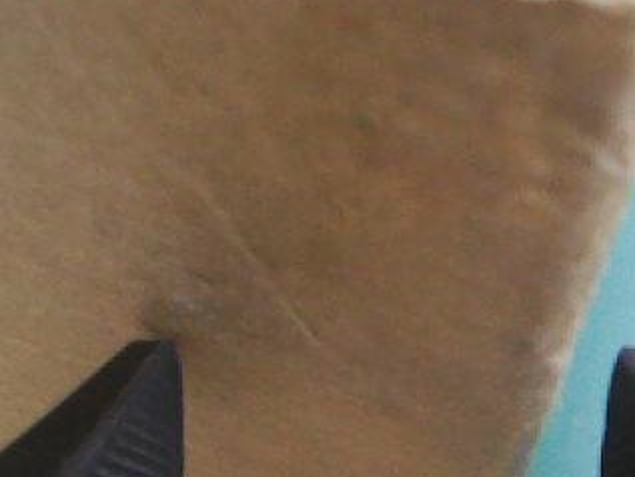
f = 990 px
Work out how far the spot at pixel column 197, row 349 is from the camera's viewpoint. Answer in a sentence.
From where the picture was taken, the spot at pixel column 197, row 349 is about 5.3 in away.
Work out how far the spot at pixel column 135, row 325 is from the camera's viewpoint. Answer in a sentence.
From where the picture was taken, the spot at pixel column 135, row 325 is about 5.3 in away.
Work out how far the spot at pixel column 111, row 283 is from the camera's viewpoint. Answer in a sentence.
From where the picture was taken, the spot at pixel column 111, row 283 is about 5.0 in away.
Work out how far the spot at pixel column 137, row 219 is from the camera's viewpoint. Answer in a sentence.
From where the picture was taken, the spot at pixel column 137, row 219 is about 4.3 in away.
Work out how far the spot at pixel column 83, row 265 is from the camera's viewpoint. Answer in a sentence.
From where the picture was taken, the spot at pixel column 83, row 265 is about 4.9 in away.
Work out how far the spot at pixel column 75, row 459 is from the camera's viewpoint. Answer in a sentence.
From where the picture was taken, the spot at pixel column 75, row 459 is about 3.7 in away.
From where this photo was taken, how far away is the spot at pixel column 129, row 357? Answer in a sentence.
The spot at pixel column 129, row 357 sits 4.5 in from the camera.
